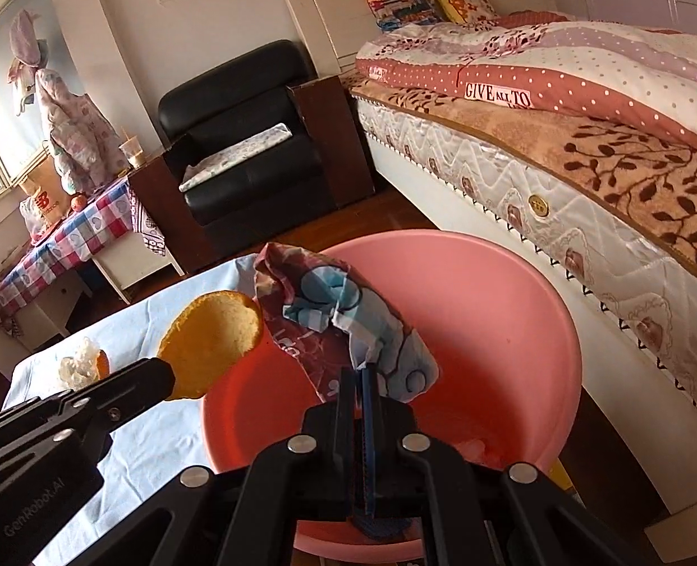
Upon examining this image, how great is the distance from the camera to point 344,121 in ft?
4.002

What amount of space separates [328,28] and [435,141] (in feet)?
4.158

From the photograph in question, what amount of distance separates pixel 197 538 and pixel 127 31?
2.234 meters

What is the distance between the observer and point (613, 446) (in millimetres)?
423

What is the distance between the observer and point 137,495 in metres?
0.189

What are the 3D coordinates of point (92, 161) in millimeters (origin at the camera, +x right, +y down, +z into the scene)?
(-1272, -605, 1288)

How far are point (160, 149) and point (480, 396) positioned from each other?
1.634 m

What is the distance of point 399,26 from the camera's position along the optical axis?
1.388 metres

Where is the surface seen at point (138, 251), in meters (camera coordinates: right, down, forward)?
(-0.957, -0.145, 1.365)

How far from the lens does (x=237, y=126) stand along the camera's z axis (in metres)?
1.513

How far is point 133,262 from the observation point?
4.587ft

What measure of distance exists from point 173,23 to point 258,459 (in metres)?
2.140

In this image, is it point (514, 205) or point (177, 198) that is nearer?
point (514, 205)

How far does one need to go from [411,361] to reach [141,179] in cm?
138.6

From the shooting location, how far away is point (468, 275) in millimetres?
247

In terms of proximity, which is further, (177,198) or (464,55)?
(177,198)

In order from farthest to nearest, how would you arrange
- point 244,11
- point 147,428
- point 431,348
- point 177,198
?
1. point 244,11
2. point 177,198
3. point 431,348
4. point 147,428

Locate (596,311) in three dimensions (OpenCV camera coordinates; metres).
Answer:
(0.361, 0.041, 0.410)

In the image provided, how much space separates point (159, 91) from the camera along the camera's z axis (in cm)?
150.6

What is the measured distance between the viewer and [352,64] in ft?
5.137

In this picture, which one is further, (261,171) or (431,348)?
(261,171)

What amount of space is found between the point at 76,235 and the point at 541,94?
1694 mm

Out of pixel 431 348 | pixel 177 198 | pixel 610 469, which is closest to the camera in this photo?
pixel 431 348
